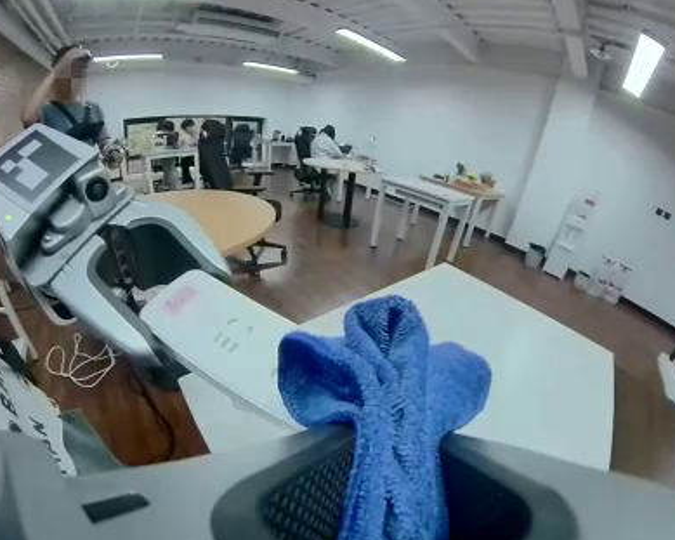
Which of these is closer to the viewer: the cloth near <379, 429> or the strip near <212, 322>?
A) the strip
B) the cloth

B

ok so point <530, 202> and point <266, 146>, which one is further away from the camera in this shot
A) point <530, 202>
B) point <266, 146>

B

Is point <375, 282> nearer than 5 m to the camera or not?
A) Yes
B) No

A

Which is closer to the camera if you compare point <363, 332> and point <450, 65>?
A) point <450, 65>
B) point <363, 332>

B

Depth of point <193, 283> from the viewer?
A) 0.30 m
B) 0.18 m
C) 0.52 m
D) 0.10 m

B

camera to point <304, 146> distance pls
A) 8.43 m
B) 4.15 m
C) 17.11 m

B

